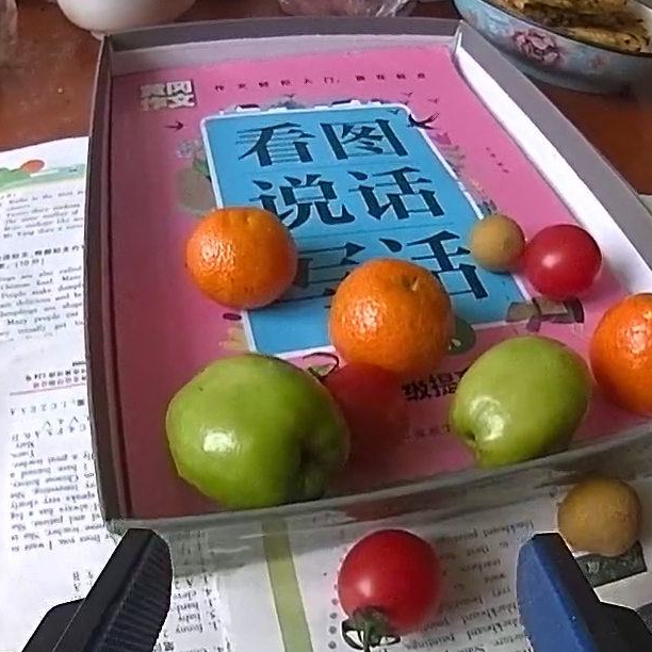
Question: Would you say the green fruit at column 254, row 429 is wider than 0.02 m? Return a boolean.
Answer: true

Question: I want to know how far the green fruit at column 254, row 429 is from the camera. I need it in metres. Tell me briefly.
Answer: Estimated at 0.160 m.

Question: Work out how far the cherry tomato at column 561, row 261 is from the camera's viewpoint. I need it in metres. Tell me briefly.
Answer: 0.246 m.

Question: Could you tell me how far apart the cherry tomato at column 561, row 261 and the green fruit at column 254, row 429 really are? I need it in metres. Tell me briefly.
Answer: I'd say 0.148 m.

